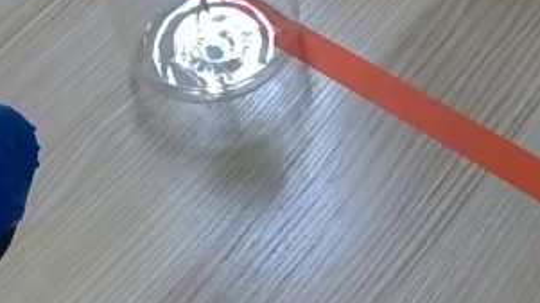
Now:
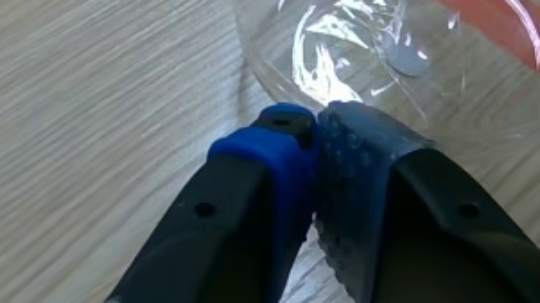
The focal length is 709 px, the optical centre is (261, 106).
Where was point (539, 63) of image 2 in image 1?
[270, 37]
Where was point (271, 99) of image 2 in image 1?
[149, 83]
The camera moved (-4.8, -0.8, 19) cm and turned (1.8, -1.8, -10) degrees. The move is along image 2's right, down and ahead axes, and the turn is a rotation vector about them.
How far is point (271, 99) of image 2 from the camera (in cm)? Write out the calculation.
In image 1: (149, 83)
Lens distortion: small
Without the rotation = (149, 83) rotated by (-1.8, 1.8, 10) degrees = (175, 88)
Parallax in x = 175 - 271 = -96 px
Pixels from centre = 175 - 261 = -86 px
Depth = (focal length * move right - pixels from centre * move ahead) / parallax = (709 * (-4.8) - (-86) * 19) / (-96) = (-3403.2 - (-1634)) / (-96) = -1769.2 / (-96) = 18.4 cm
